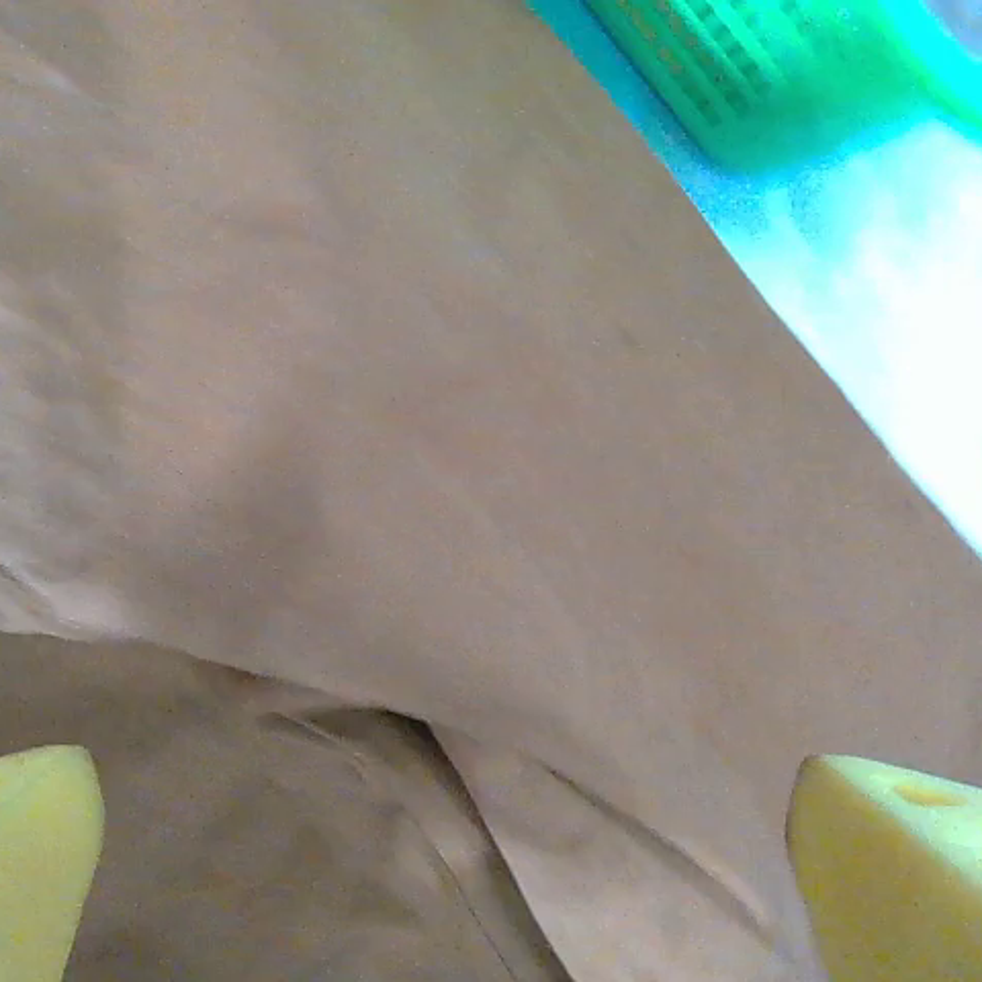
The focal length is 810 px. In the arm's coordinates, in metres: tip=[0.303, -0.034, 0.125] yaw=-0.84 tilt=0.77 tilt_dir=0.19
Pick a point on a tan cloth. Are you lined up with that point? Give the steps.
Tan cloth: at (295, 342)
Spot straight below the gripper: (230, 717)
Gap right in the image ≈ 0.012 m
Gap up in the image ≈ 0.098 m
Image right, in the arm's axes = (cos(yaw), sin(yaw)) = (cos(-0.84), sin(-0.84)) = (0.667, -0.745)
Image up, in the arm's axes = (-sin(yaw), cos(yaw)) = (0.745, 0.667)
Move = gap right × image right + gap up × image up = 0.012 × (0.667, -0.745) + 0.098 × (0.745, 0.667) = (0.081, 0.056) m
Target = tip + move = (0.303, -0.034) + (0.081, 0.056) = (0.384, 0.022) m
Distance to move = √(0.081² + 0.056²) = 0.098 m
Lined up (within 0.02 m)? 0.098 ≥ 0.02, so no
